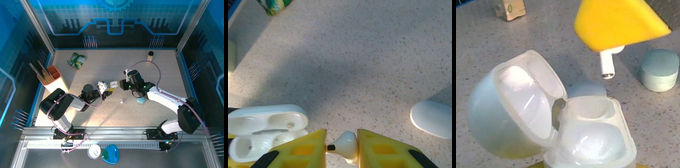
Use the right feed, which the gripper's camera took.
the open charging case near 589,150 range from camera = 6.4 centimeters
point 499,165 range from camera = 24.9 centimeters
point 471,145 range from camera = 27.1 centimeters
